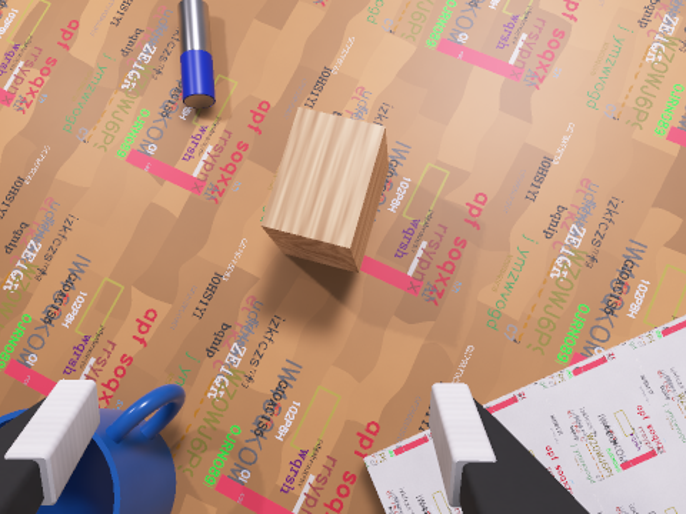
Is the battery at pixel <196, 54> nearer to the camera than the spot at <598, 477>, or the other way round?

The spot at <598, 477>

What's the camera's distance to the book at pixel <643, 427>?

14.4in

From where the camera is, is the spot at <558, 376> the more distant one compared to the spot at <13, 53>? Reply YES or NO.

NO

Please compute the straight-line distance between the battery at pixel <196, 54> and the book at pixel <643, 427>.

13.7in

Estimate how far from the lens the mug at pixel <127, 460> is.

13.4in

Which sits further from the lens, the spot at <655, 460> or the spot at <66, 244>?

The spot at <66, 244>

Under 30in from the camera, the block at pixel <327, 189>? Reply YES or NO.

YES

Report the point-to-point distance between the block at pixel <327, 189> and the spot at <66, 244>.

7.5in

